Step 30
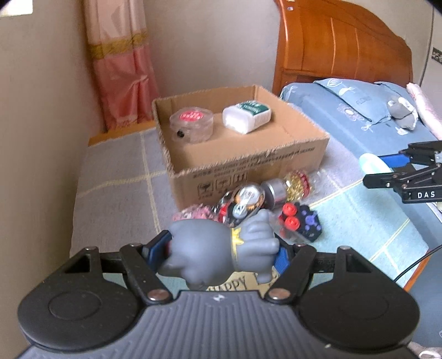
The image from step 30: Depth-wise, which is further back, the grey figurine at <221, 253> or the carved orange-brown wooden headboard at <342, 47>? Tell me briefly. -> Probably the carved orange-brown wooden headboard.
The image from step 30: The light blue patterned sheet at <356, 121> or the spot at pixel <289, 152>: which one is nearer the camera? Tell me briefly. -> The spot at pixel <289, 152>, by the look of it.
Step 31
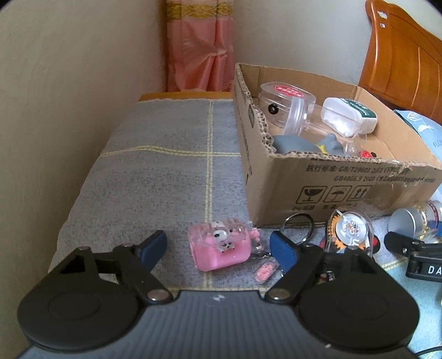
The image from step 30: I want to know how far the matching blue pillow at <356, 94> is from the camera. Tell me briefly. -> Approximately 80.3 centimeters.
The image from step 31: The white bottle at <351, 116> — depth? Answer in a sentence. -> The white bottle at <351, 116> sits about 23.3 centimeters away.
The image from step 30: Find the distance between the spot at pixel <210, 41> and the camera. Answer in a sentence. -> I'd estimate 88.2 centimeters.
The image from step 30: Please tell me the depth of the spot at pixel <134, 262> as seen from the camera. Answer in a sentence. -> It's about 7.8 centimeters away.
